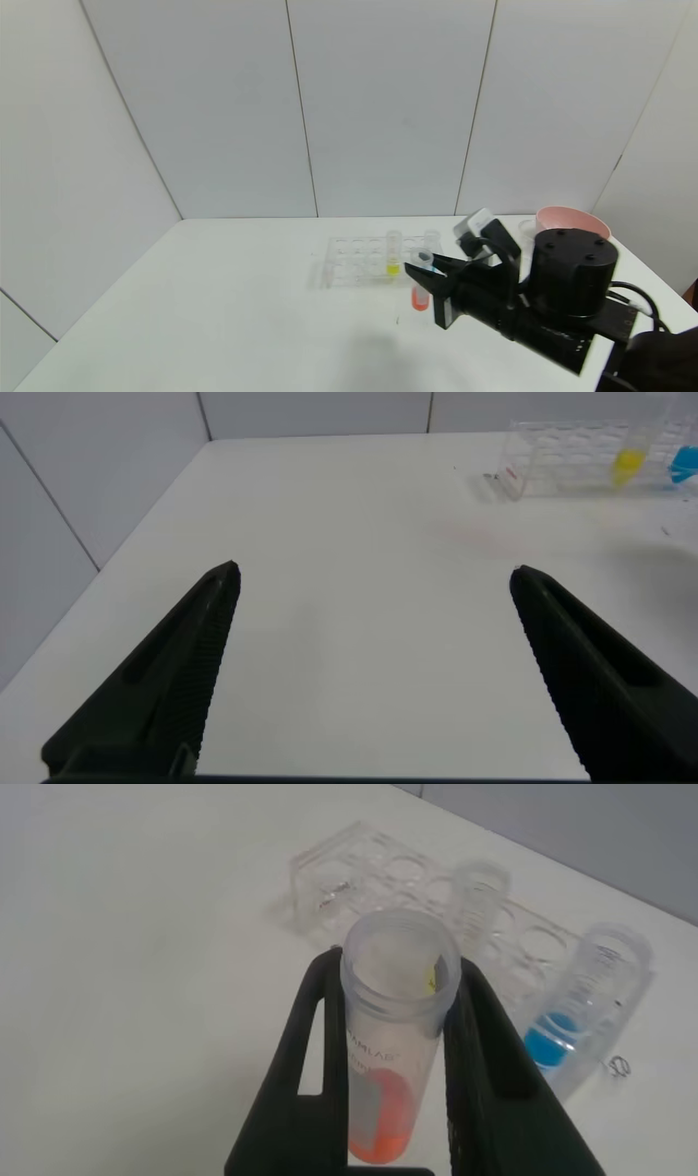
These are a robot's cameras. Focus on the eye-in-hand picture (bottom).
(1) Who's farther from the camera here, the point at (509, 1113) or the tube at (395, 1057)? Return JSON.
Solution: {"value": "tube at (395, 1057)"}
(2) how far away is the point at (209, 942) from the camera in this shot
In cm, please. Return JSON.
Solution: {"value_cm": 35.6}
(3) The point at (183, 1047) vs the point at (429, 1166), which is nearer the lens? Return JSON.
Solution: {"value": "point at (429, 1166)"}
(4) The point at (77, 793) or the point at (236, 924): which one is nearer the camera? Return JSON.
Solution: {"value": "point at (236, 924)"}
